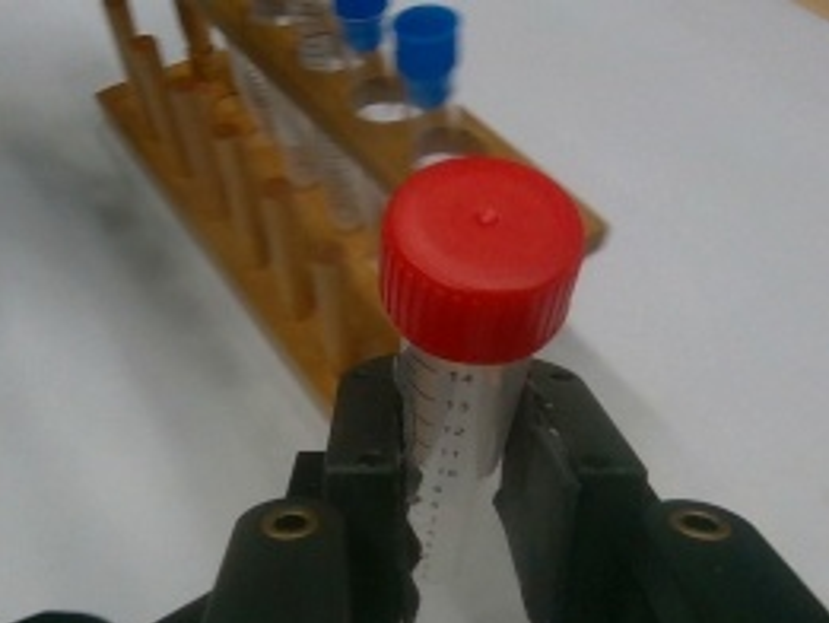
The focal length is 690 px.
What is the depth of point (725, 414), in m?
0.242
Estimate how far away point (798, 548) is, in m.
0.215
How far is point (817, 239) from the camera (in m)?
0.290
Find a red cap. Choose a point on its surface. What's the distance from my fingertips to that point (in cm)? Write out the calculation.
Where the fingertips would meet: pixel (441, 421), depth ≈ 11.2 cm
Red cap: pixel (484, 230), depth ≈ 5.6 cm
Ahead = object depth - fingertip depth = 5.6 - 11.2 = -5.6 cm
Right of the fingertips ≈ -0.1 cm
Down from the fingertips ≈ -1.9 cm
Distance = √(ahead² + right² + down²) = √((-5.6)² + (-0.1)² + (-1.9)²) = 5.9 cm
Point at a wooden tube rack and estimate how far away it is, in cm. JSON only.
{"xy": [179, 103], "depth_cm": 22.7}
